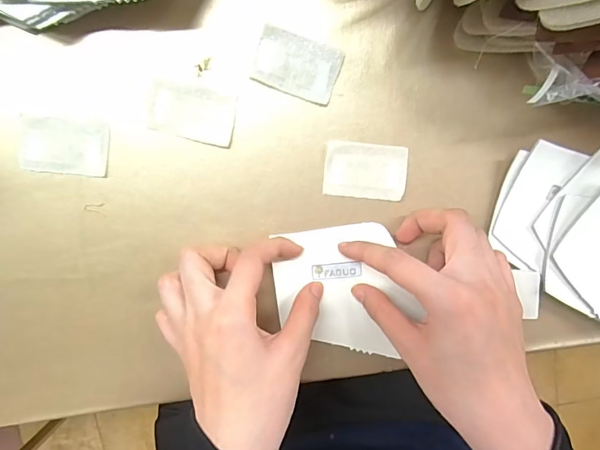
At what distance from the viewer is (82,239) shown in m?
0.280

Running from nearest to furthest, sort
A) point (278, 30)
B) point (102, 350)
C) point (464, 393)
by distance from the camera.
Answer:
point (464, 393)
point (278, 30)
point (102, 350)

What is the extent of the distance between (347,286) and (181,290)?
11.2 cm

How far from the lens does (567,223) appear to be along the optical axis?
0.918 ft

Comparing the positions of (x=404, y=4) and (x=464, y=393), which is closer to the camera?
(x=464, y=393)

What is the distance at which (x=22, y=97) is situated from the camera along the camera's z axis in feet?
0.856

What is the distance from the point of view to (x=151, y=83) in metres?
0.263

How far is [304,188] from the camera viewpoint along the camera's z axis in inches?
11.08

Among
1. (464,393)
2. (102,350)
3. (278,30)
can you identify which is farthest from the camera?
(102,350)

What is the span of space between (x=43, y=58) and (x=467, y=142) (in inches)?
10.93

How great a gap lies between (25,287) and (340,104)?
0.244 meters

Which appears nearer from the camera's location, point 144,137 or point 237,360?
point 237,360

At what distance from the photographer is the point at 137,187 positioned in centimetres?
27.6

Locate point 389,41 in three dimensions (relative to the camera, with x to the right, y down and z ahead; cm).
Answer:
(5.7, -11.8, 26.9)

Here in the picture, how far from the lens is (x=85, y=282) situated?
28.5 centimetres

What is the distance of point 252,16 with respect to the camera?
26.3 cm

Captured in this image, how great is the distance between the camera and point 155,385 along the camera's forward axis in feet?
0.971

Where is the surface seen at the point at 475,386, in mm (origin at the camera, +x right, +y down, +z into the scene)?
(94, 86, 223)

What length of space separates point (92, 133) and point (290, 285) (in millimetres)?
163

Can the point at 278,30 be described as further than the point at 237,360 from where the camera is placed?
Yes

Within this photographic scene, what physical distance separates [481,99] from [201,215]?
0.657 feet

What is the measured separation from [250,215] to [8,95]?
167 mm

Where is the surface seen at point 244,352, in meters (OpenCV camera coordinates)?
(-0.031, 0.071, 0.233)
